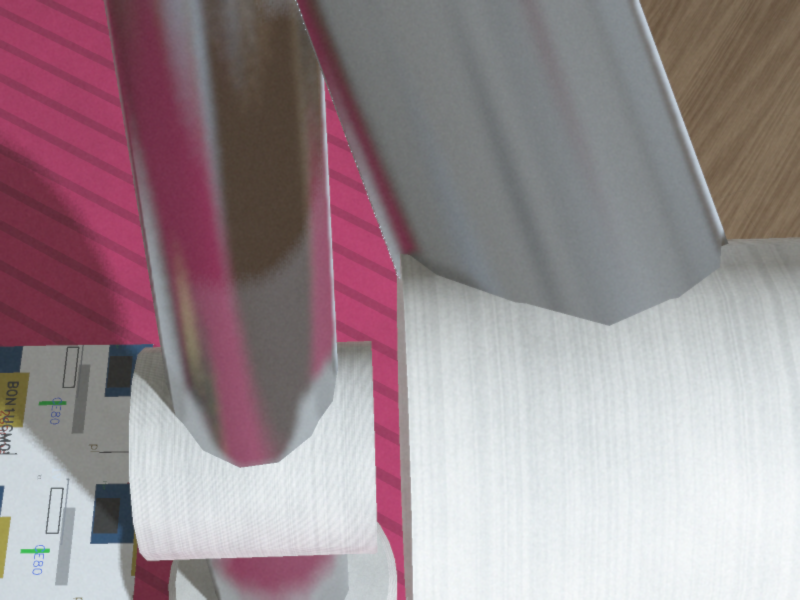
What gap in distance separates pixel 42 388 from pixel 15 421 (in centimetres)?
2.4

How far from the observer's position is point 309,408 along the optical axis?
554 mm

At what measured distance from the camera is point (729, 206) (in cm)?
204.3

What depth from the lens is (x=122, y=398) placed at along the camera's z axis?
824 mm

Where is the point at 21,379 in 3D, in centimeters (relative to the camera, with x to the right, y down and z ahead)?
(-21.6, 4.5, 83.0)

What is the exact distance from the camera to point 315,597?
2.222 ft

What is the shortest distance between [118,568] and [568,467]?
1.800 feet

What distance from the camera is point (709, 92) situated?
215.3 cm

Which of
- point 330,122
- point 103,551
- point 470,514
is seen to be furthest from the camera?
point 330,122

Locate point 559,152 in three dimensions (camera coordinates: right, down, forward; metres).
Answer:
(0.030, -0.028, 0.274)

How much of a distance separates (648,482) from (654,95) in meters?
0.077

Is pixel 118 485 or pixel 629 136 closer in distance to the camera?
pixel 629 136

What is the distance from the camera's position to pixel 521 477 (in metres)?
0.264

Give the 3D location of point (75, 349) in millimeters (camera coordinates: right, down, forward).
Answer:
(-188, 29, 841)

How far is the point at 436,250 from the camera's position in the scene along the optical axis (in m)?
0.284

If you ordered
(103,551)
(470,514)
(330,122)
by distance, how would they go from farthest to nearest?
(330,122) > (103,551) > (470,514)

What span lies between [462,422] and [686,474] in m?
0.042

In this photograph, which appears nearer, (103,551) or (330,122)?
(103,551)

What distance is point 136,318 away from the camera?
2.797 feet

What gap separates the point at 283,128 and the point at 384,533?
33.6 cm

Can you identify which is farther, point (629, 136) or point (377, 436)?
point (377, 436)

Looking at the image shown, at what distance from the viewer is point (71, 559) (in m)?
0.773

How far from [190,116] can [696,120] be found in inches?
69.25
